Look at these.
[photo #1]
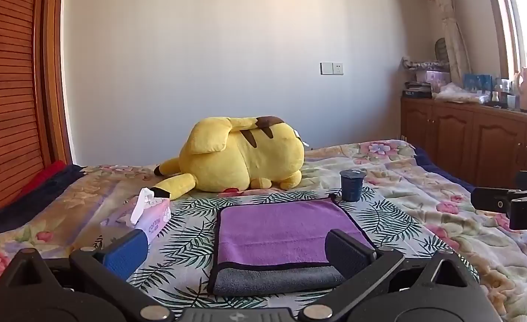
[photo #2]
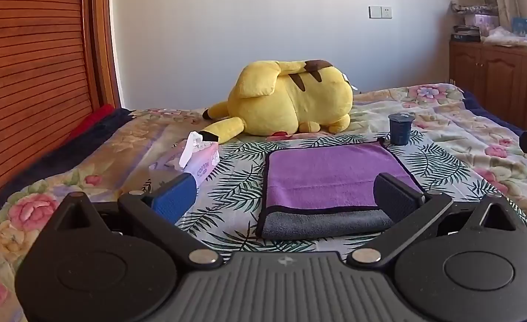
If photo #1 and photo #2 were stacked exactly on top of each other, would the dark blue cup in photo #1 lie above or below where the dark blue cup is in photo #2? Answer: Below
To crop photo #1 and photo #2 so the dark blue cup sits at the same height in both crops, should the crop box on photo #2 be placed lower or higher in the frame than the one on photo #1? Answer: Higher
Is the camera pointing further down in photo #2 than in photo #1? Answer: Yes
